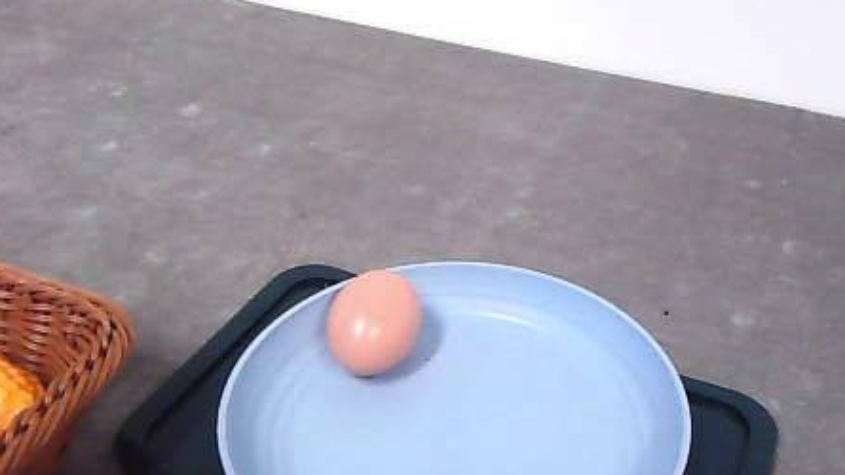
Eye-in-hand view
How far should the jaws open to grab the egg? (in inches) Leave out the unit.
2.0

How far off is the plate located at (563, 441) from the egg located at (375, 320)? (in inches) Leave out the unit.
4.0

